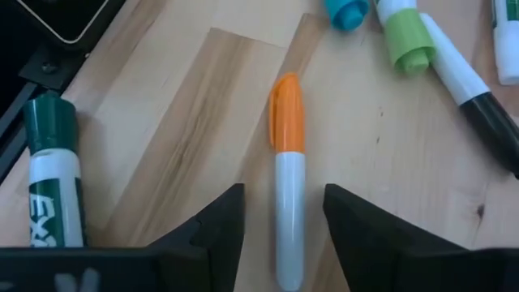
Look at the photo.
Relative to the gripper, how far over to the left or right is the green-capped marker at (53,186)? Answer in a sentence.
Compared with the fingertips, the green-capped marker at (53,186) sits off to the side by 82 millimeters to the left.
